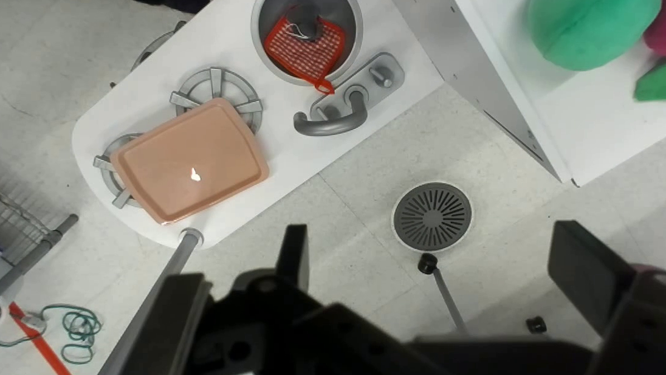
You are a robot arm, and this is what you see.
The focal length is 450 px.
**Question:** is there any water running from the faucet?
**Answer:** no, it's not running

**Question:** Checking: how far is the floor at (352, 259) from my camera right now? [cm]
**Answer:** 136

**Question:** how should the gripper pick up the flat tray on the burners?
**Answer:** grip it by the raised rim and keep it level

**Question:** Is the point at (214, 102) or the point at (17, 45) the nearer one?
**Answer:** point at (214, 102)

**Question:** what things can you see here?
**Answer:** toy sink and faucet, stove burners, tray, red mesh item, round grey disc, green objects, cord

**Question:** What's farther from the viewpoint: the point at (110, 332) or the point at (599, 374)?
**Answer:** point at (110, 332)

